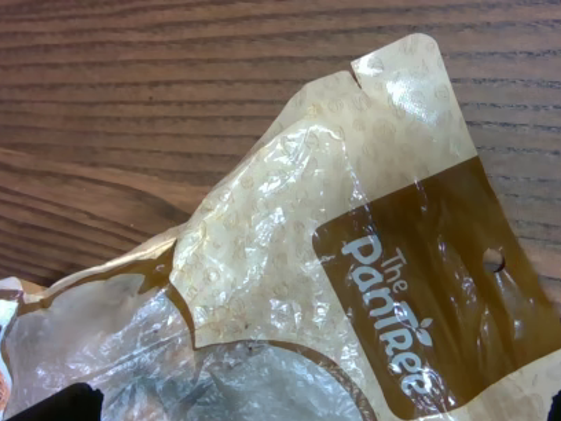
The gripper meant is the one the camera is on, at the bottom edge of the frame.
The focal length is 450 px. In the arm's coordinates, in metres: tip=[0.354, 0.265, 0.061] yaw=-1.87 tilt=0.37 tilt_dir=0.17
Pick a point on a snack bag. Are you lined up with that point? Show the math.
Snack bag: at (319, 346)
Going straight down, the gripper lands at: (366, 330)
Gap right in the picture ≈ -0.016 m
Gap up in the picture ≈ -0.006 m
Picture right, in the arm's axes = (cos(yaw), sin(yaw)) = (cos(-1.87), sin(-1.87)) = (-0.295, -0.956)
Picture up, in the arm's axes = (-sin(yaw), cos(yaw)) = (0.956, -0.295)
Move = gap right · picture right + gap up · picture up = -0.016 · (-0.295, -0.956) + (-0.006) · (0.956, -0.295) = (-0.001, 0.017) m
Target = tip + move = (0.354, 0.265) + (-0.001, 0.017) = (0.353, 0.282) m
Length of the move = √((-0.001)² + 0.017²) = 0.017 m
Lined up (within 0.02 m)? 0.017 < 0.02, so yes
